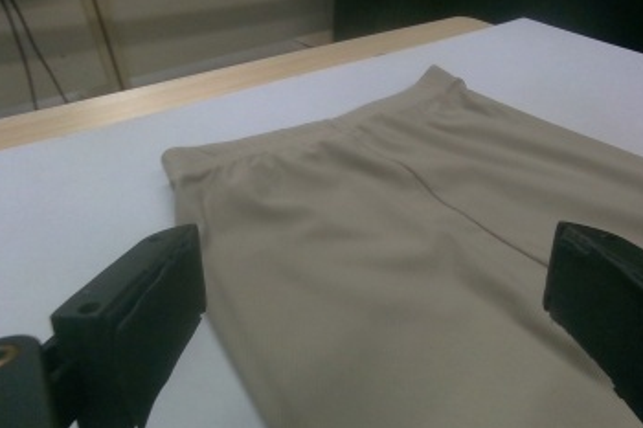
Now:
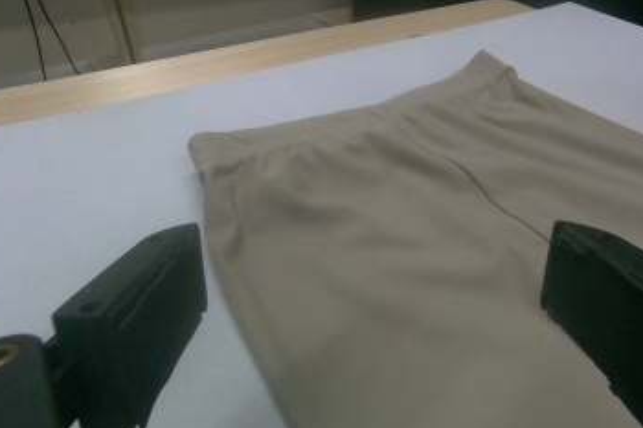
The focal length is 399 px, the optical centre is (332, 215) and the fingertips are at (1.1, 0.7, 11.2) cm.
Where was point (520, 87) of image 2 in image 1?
[469, 96]
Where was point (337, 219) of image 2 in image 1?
[294, 217]
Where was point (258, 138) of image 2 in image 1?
[224, 150]
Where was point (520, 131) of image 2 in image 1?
[466, 135]
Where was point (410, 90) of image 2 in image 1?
[368, 103]
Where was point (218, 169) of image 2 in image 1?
[187, 178]
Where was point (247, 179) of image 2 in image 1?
[213, 185]
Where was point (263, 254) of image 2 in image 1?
[231, 253]
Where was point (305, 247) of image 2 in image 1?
[266, 242]
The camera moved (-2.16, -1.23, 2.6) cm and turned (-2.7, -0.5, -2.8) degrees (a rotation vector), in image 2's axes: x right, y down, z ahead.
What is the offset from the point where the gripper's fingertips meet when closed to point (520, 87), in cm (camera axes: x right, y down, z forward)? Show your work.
In image 1: (469, 96)
Lens distortion: small
With the camera's turn undone = (469, 96) rotated by (2.7, 0.5, 2.8) degrees = (481, 82)
Shift in x = 481 − 520 = -39 px
Pixels from centre = 481 − 332 = 149 px
Depth = (focal length × move right − pixels from centre × move ahead) ÷ shift = (399 × (-2.16) − 149 × 2.6) ÷ (-39) = (-861.84 − 387.4) ÷ (-39) = -1249.24 ÷ (-39) = 32.0 cm
Right of the camera ≈ 15.3 cm
Down from the camera ≈ -10.4 cm
Offset = (right, down, depth) − fingertips = (15.3, -10.4, 32.0) − (1.1, 0.7, 11.2) = (14.2, -11.1, 20.8) cm
Would closing now pinch that exact spot? no
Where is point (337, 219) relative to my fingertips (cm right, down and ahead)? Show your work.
In image 1: (294, 217)
Lens distortion: small
With the camera's turn undone = (294, 217) rotated by (2.7, 0.5, 2.8) degrees = (298, 196)
Shift in x = 298 − 337 = -39 px
Pixels from centre = 298 − 332 = -34 px
Depth = (focal length × move right − pixels from centre × move ahead) ÷ shift = (399 × (-2.16) − (-34) × 2.6) ÷ (-39) = (-861.84 − (-88.4)) ÷ (-39) = -773.44 ÷ (-39) = 19.8 cm
Right of the camera = (x − centre x) × depth ÷ focal length = (337 − 332) × 19.8 ÷ 399 = 0.2 cm
Down from the camera = (y − centre y) × depth ÷ focal length = (219 − 215) × 19.8 ÷ 399 = 0.2 cm
Offset = (right, down, depth) − fingertips = (0.2, 0.2, 19.8) − (1.1, 0.7, 11.2) = (-0.9, -0.5, 8.6) cm
Would closing now pinch that exact spot? no
